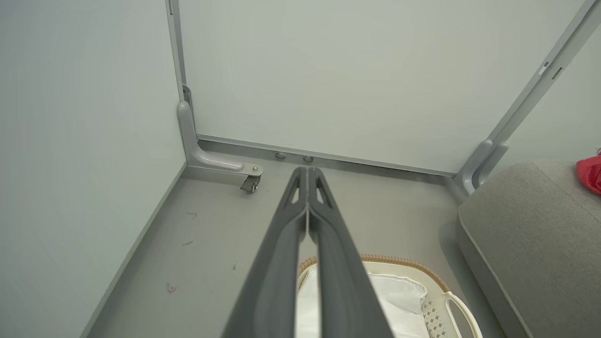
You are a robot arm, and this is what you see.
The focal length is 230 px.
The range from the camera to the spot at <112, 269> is 36.9 centimeters.
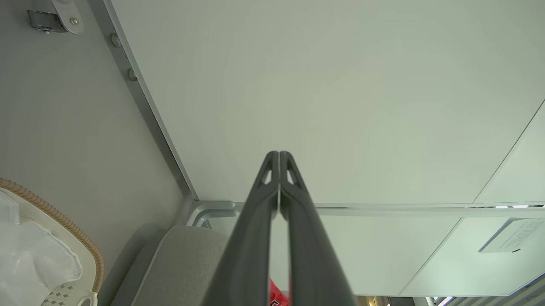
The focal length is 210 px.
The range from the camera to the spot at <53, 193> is 41.1 centimeters.
